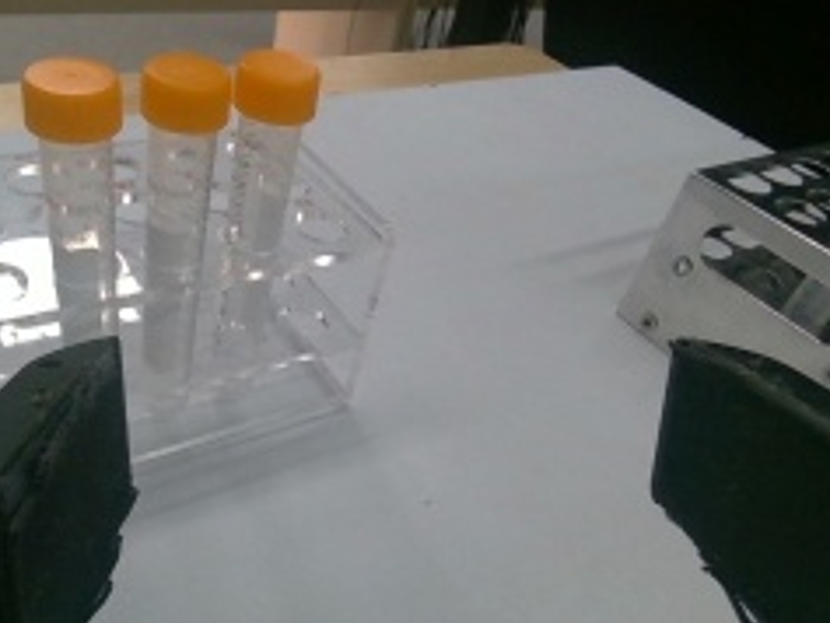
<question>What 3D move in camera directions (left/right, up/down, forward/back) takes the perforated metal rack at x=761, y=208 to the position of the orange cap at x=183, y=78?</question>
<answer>left 19.8 centimeters / up 0.4 centimeters / back 11.3 centimeters</answer>
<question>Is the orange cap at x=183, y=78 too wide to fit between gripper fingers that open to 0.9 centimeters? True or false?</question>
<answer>true</answer>
